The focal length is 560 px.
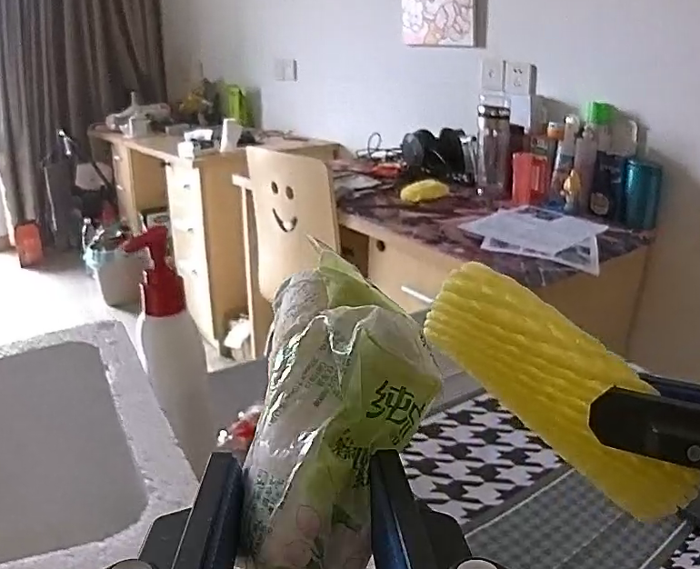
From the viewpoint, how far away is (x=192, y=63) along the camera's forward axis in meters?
2.986

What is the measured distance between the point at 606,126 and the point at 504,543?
1.090m

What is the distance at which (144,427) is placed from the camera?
0.654ft

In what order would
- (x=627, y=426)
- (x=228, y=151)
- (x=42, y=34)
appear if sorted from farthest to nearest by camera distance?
(x=42, y=34) → (x=228, y=151) → (x=627, y=426)

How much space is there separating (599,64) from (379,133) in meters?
0.845

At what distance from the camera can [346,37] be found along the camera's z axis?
6.075 ft

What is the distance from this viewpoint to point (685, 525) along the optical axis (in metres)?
0.340

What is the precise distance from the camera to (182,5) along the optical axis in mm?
2932

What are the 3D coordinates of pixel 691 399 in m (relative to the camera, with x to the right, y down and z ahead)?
(0.109, 0.034, 0.152)

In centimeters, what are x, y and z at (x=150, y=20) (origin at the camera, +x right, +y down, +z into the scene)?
(-126.5, -175.9, 322.3)

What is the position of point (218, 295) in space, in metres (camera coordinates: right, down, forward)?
(-0.461, 0.038, 1.936)

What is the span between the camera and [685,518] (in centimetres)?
34.6

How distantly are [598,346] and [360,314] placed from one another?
0.094 m

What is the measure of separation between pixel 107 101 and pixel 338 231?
2.845m

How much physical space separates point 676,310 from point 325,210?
0.818 metres

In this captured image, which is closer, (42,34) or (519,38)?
(519,38)

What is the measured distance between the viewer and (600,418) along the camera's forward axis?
158 mm

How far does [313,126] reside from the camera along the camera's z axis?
2151 millimetres

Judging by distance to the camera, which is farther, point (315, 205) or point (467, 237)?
point (315, 205)

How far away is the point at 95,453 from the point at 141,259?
2.333 m

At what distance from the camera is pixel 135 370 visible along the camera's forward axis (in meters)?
0.237

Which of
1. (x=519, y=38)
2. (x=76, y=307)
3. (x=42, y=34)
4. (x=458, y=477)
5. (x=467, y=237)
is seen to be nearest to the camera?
(x=458, y=477)

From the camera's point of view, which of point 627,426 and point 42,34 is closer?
point 627,426
